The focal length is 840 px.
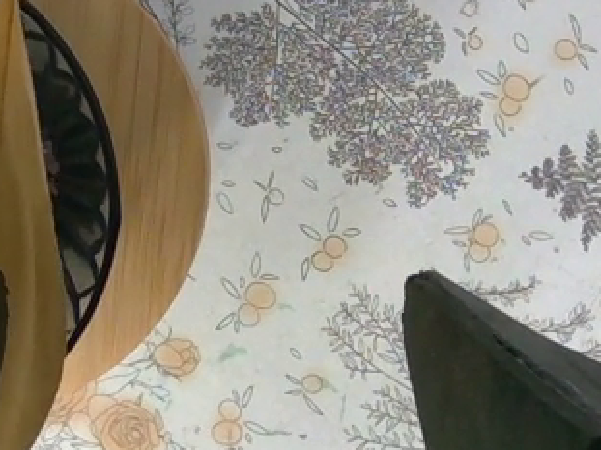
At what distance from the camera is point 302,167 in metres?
0.34

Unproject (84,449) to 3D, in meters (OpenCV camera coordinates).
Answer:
(-0.094, 0.097, 0.357)

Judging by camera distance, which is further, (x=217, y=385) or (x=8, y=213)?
(x=217, y=385)

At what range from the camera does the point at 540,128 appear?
0.34 meters

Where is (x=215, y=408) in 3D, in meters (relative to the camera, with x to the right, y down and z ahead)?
(-0.037, 0.078, 0.356)

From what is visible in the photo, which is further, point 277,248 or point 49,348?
point 277,248

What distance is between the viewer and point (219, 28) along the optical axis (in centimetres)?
33.4

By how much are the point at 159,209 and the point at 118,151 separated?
17 mm

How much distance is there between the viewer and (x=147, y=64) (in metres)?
0.19

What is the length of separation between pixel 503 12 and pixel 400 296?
0.12 metres

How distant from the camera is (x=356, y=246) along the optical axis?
348mm

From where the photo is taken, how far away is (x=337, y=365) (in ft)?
1.17

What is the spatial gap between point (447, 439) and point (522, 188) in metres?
0.23

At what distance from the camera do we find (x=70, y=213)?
15.4 cm

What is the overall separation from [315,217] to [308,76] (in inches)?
2.26

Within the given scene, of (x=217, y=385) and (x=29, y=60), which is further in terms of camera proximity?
(x=217, y=385)

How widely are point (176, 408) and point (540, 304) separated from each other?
0.16 metres

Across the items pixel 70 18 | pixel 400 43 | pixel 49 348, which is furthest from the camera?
pixel 400 43

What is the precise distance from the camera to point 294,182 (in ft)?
1.13

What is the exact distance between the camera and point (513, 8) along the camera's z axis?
1.108 ft

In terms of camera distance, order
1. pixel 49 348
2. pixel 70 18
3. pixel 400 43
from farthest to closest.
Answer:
pixel 400 43, pixel 70 18, pixel 49 348

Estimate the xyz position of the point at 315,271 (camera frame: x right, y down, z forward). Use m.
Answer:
(0.005, 0.019, 0.349)

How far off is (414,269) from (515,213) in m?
0.05
